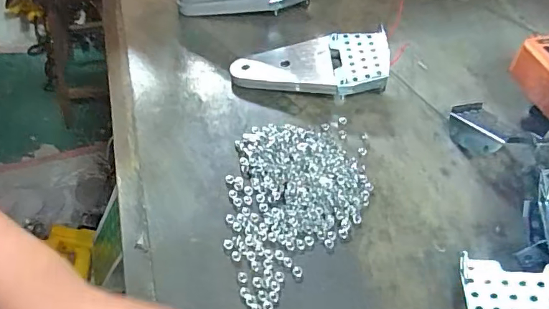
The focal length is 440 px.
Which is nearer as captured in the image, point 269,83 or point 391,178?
point 391,178

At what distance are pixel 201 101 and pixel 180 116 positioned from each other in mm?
25

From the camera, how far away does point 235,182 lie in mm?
337

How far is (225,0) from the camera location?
0.462m

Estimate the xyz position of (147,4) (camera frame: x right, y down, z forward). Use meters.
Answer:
(-0.136, -0.158, 0.478)

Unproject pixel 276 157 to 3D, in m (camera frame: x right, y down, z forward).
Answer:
(0.001, 0.003, 0.349)

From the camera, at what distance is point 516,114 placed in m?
0.406

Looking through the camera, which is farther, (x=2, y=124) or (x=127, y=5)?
(x=2, y=124)

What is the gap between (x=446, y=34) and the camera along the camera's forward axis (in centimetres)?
47.8

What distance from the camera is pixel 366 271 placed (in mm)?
301

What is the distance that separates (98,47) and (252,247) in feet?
5.000

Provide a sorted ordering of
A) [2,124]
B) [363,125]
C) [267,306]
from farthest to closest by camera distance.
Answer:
[2,124]
[363,125]
[267,306]

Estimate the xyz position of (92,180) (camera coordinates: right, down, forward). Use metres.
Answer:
(-0.544, 0.081, 1.285)

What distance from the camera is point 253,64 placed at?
41.1 cm

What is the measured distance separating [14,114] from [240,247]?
148.3cm

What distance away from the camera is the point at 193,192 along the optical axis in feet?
1.094

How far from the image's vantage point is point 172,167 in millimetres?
347

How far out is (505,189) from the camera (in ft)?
1.164

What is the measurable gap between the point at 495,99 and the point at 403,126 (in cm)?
9.8

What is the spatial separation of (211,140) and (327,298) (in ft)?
0.527

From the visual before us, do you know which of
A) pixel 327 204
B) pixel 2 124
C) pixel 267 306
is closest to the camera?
pixel 267 306

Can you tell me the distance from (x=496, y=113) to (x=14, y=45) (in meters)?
1.845
